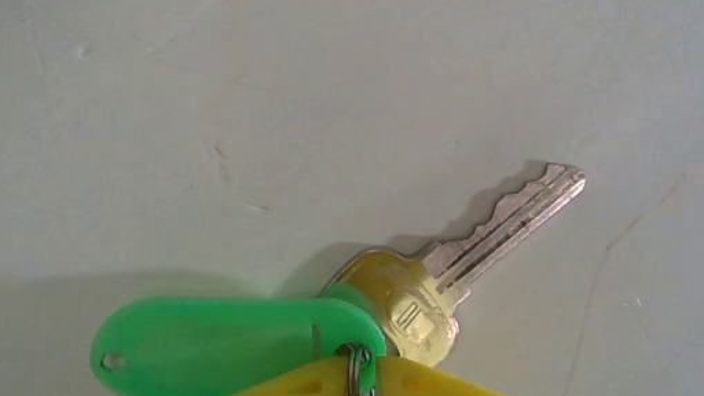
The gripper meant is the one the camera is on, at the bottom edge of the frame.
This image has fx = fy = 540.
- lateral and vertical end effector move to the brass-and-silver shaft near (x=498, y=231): right by 24 mm / up by 23 mm
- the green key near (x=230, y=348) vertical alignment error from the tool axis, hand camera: up by 8 mm
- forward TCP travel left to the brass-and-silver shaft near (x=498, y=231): 14 mm
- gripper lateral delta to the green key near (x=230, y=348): left by 22 mm
